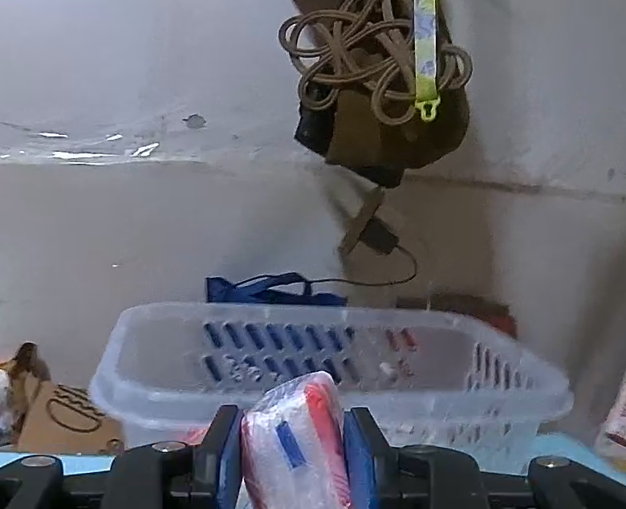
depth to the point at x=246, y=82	42.3 inches
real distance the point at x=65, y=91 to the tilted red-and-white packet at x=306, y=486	41.6 inches
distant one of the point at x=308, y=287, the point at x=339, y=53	the point at x=308, y=287
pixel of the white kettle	not in this picture
